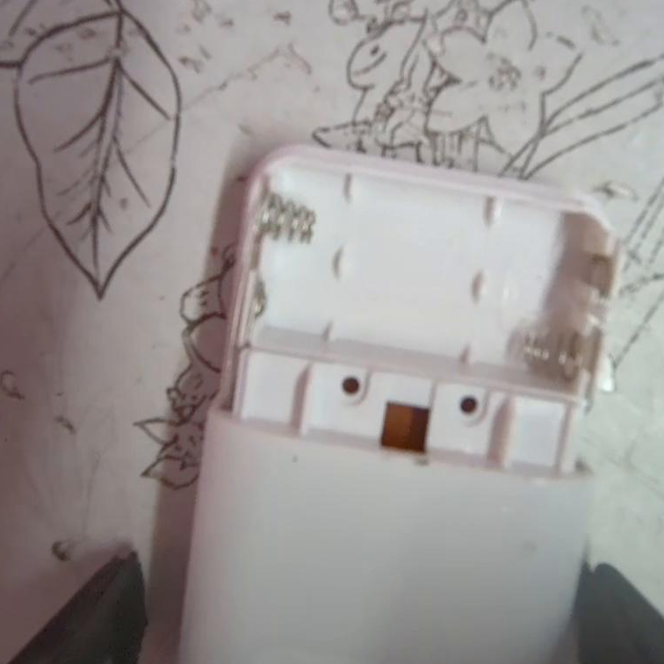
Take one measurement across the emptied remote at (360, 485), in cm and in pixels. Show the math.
Physical size ≈ 5.2 cm
Edge pixels: (201, 469), (591, 509)
Size in the image = √((591 − 201)² + (509 − 469)²) = 392 px
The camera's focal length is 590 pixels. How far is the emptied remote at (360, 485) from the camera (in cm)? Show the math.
Depth = focal length × physical size / size in the image = 590 × 5.2 / 392 = 7.8 cm
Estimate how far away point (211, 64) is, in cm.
9.2
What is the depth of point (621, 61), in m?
0.09
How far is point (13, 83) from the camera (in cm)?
9.2
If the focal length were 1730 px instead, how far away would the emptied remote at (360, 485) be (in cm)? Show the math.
Depth = focal length × physical size / size in the image = 1730 × 5.2 / 392 = 22.9 cm
